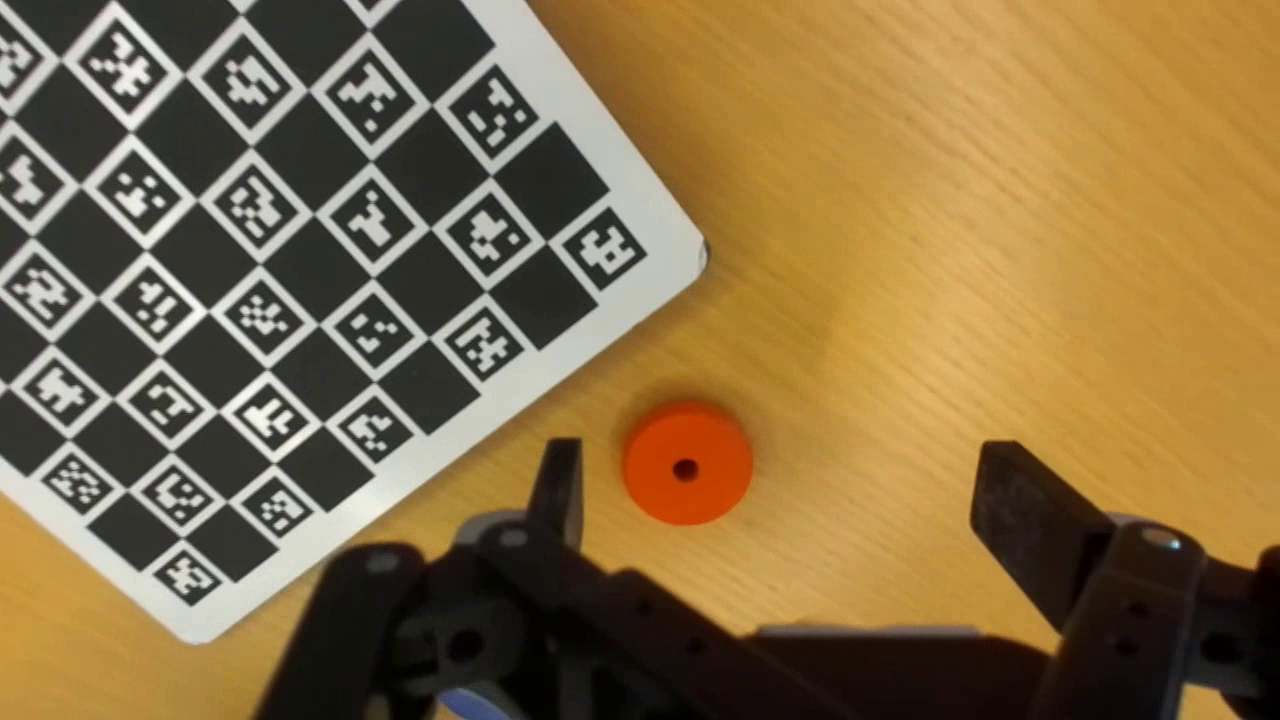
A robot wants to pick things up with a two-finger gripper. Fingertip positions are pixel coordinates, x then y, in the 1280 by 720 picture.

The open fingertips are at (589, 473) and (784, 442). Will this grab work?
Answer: Yes

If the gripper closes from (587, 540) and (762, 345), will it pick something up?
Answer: Yes

